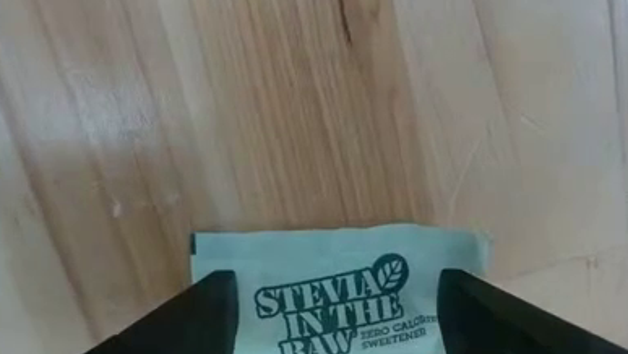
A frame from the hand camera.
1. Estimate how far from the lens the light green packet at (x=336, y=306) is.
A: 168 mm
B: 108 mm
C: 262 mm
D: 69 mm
B
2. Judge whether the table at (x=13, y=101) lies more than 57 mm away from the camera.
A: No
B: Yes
B
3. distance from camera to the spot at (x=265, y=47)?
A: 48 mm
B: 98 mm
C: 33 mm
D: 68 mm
B
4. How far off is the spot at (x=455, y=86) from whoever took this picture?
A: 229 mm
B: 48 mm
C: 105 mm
C
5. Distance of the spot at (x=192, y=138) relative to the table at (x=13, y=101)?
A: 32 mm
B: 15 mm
A
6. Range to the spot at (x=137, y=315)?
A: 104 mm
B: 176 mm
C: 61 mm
A
